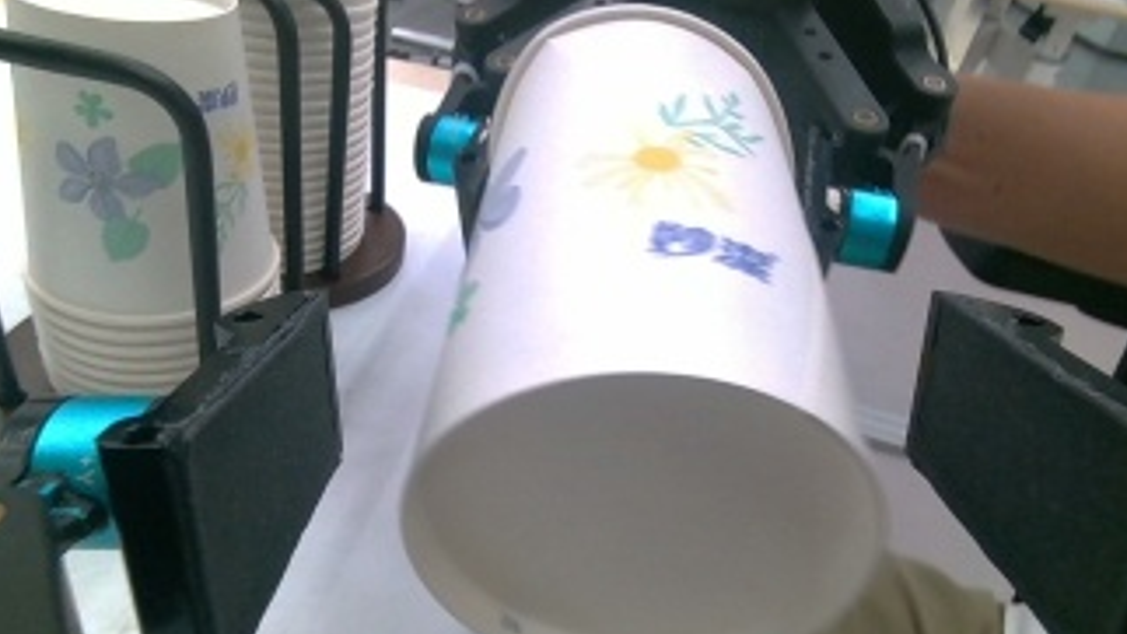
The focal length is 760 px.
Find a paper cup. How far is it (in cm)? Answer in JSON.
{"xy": [642, 499], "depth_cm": 8.3}
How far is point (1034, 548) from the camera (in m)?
0.08
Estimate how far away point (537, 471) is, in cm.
8.2
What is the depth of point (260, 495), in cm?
8.3
